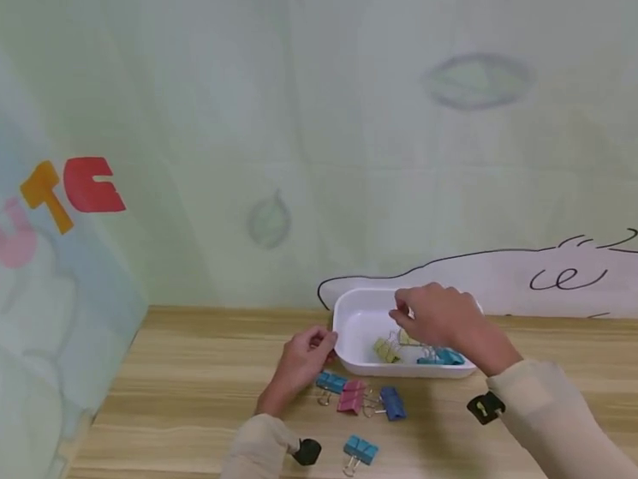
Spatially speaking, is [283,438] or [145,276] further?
[145,276]

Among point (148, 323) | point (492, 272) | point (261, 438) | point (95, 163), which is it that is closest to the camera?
point (261, 438)

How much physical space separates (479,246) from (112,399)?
62.0 cm

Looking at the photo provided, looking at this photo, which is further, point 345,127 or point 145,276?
point 145,276

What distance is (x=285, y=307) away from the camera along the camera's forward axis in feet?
2.467

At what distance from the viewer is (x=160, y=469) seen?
0.583 m

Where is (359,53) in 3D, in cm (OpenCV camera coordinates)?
(4.2, -21.1, 43.7)

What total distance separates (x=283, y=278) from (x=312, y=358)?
0.591 ft

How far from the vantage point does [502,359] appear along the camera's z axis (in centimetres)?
41.9

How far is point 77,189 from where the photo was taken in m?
0.577

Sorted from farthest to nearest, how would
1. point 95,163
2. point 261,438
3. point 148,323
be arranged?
1. point 148,323
2. point 95,163
3. point 261,438

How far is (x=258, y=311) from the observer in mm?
754

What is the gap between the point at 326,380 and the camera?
2.099 feet

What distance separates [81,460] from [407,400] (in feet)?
1.553

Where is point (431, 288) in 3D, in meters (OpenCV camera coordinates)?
(0.140, 0.067, 0.510)

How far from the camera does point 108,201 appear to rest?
1.973 ft

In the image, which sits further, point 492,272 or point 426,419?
point 492,272

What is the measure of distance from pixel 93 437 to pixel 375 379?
1.379 ft

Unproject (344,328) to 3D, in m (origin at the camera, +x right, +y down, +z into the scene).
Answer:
(0.044, 0.168, 0.704)

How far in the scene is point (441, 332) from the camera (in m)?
0.448

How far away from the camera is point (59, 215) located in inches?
21.45

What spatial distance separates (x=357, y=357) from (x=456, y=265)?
0.235 m

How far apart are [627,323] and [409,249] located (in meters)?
0.429
